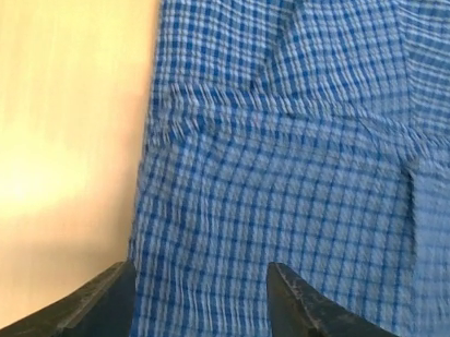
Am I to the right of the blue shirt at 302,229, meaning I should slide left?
No.

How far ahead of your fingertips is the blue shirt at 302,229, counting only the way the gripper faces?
2.2 in.

